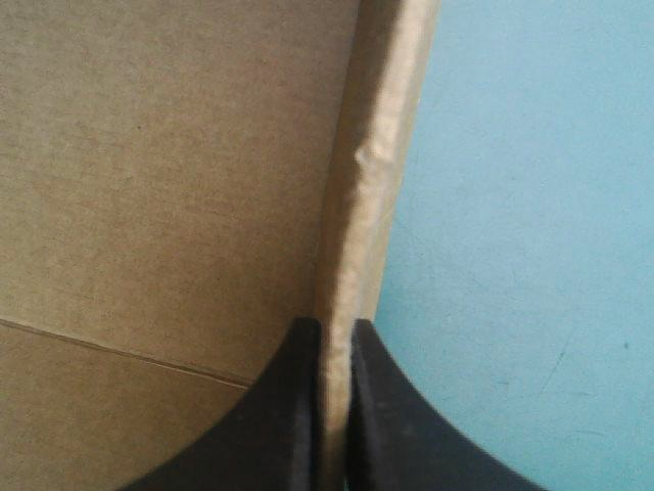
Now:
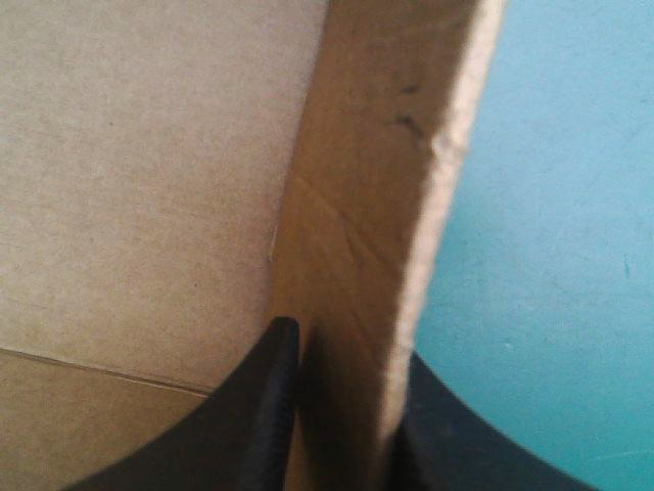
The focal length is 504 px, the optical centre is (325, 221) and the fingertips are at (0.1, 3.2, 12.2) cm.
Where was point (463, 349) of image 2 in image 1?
[421, 321]
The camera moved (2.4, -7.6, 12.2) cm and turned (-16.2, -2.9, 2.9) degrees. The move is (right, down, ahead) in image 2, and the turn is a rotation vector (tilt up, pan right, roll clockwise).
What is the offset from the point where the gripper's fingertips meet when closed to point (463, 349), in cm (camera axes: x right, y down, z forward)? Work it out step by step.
Match in image 1: (421, 321)
Lens distortion: small
Without the rotation = (421, 321) rotated by (16.2, 2.9, -2.9) degrees = (448, 172)
Parallax in y = 172 - 349 = -177 px
Pixels from centre = 172 - 221 = -49 px
Depth = (focal length · move down - pixels from centre · move ahead) / parallax = (504 · (-7.6) - (-49) · 12.2) / (-177) = (-3830.4 - (-597.8)) / (-177) = -3232.6 / (-177) = 18.3 cm
Right of the camera = (x - centre x) · depth / focal length = (463 - 325) · 18.3 / 504 = 5.0 cm
Down from the camera = (y - centre y) · depth / focal length = (349 - 221) · 18.3 / 504 = 4.6 cm
Offset = (right, down, depth) - fingertips = (5.0, 4.6, 18.3) - (0.1, 3.2, 12.2) = (4.9, 1.4, 6.1) cm
Would the fingertips close on that exact spot? no
